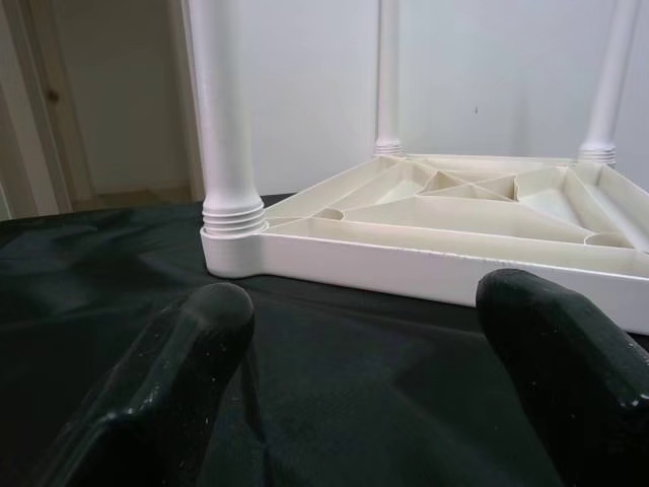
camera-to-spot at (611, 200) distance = 50.6 cm
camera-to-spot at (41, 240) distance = 47.0 cm
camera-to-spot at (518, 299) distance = 8.6 cm
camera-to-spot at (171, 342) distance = 6.8 cm
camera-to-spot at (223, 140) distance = 31.2 cm
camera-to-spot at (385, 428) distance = 19.3 cm
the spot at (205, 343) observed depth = 7.3 cm
